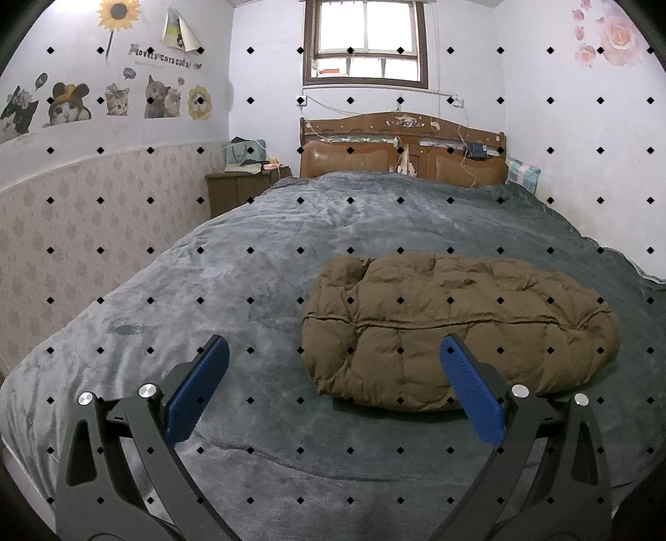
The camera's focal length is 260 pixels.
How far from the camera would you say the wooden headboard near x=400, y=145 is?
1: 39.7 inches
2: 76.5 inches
2
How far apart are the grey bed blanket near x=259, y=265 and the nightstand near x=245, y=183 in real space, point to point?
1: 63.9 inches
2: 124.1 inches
1
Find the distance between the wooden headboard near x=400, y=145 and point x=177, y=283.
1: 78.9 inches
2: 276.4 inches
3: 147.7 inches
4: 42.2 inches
1
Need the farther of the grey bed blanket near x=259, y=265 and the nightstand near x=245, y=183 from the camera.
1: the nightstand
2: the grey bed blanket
1
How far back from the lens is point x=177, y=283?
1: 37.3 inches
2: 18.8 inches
2
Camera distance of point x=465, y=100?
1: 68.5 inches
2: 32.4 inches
1
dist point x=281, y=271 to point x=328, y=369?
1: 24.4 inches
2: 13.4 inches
2
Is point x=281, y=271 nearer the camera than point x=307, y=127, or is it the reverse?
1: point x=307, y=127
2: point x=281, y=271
2
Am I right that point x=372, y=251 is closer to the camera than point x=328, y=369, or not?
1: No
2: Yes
1
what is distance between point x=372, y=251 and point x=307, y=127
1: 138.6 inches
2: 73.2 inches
2
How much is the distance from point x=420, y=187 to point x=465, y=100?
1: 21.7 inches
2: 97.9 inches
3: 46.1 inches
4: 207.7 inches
3
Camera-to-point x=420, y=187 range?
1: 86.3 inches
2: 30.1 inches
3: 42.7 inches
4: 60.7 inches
4
